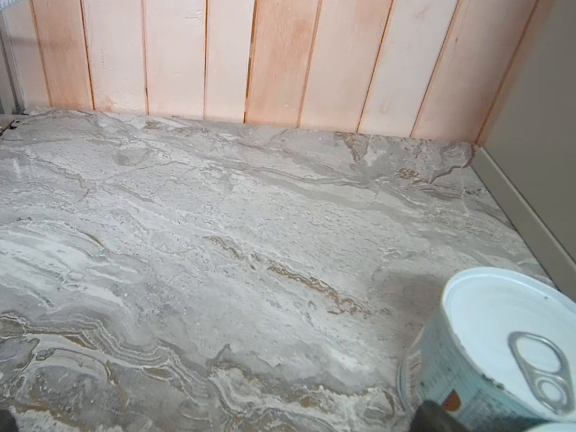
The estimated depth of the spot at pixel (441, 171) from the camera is 424 mm.
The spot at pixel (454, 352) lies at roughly 194 mm from the camera.
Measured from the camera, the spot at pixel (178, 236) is 294 mm away.
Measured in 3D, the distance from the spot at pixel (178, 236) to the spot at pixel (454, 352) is 188 mm.
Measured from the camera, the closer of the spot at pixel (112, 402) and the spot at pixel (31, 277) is the spot at pixel (112, 402).
